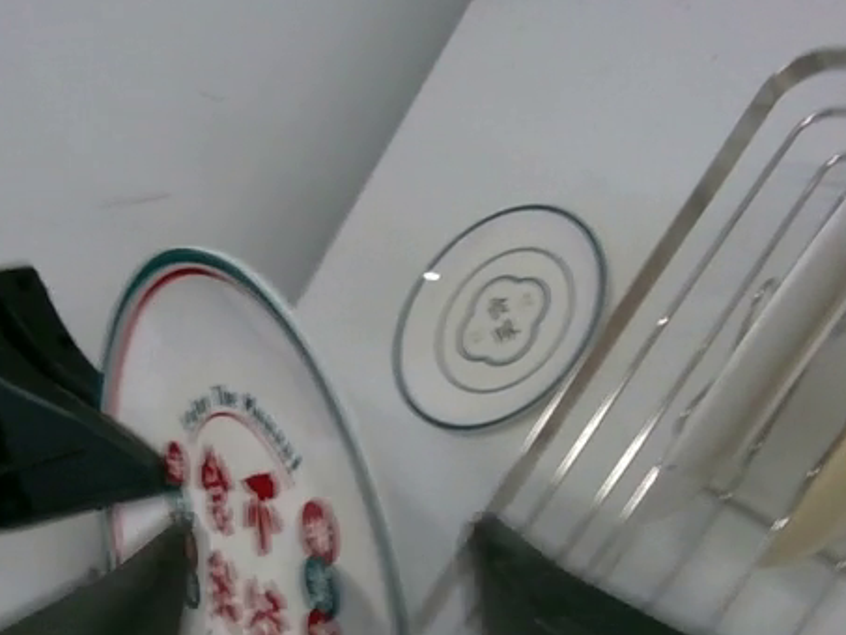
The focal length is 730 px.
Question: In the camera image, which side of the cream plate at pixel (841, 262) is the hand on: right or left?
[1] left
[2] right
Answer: 1

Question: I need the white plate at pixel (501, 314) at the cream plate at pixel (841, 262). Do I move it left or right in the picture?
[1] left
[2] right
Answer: 2

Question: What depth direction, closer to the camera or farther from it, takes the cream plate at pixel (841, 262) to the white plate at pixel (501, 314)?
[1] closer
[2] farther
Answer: 2

